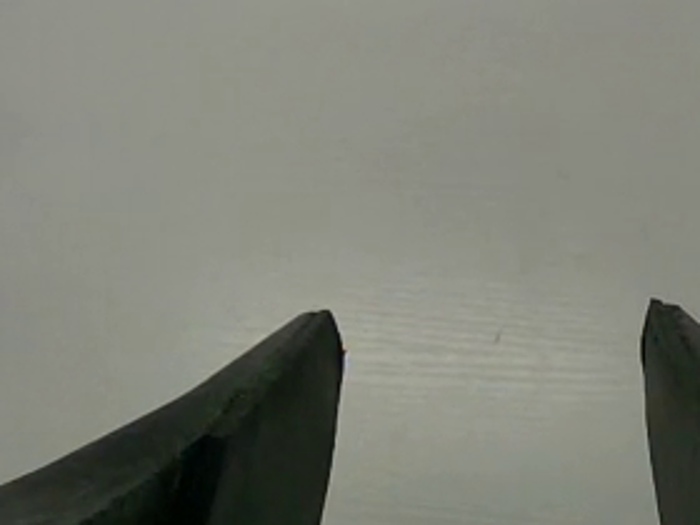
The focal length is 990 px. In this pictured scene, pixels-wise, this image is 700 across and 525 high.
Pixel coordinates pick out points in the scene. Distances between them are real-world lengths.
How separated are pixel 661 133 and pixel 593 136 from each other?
26 mm

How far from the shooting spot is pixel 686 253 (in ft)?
1.127

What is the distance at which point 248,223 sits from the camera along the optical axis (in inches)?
16.47

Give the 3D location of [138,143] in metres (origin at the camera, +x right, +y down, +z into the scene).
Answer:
(-0.090, -0.052, 0.448)

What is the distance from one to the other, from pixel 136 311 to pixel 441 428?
142mm

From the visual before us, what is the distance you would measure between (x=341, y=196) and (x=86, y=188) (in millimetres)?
121

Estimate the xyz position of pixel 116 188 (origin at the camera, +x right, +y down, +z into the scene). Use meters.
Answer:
(-0.099, -0.032, 0.448)

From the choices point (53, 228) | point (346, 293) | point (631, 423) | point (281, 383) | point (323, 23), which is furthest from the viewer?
point (53, 228)

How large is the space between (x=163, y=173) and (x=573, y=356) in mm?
195

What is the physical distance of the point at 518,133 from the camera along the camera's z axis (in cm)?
37.8

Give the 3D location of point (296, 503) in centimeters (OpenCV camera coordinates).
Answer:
(-0.6, 2.9, 12.4)

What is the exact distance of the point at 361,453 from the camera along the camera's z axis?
1.245ft

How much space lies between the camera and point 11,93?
48.2 centimetres

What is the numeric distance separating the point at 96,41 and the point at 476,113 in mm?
188

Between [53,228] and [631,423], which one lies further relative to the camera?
[53,228]

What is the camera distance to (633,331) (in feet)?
1.136

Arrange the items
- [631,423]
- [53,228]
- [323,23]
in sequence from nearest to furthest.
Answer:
[631,423]
[323,23]
[53,228]

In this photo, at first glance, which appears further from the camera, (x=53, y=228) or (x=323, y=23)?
(x=53, y=228)

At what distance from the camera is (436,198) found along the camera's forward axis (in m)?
0.387

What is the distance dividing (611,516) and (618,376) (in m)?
0.048

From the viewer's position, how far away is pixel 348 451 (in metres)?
0.382

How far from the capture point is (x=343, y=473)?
38.1 centimetres
